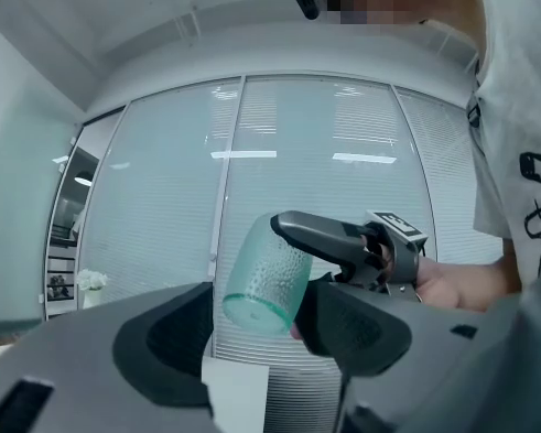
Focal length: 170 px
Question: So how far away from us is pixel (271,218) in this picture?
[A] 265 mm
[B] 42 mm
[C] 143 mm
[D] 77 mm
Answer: [C]

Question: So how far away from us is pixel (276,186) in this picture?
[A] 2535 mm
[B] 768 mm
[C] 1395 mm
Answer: [B]

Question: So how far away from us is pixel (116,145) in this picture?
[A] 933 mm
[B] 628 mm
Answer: [A]

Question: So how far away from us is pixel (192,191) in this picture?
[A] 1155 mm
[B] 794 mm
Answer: [B]

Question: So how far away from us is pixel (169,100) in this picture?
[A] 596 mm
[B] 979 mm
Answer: [B]

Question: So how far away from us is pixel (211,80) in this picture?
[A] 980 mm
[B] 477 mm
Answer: [A]

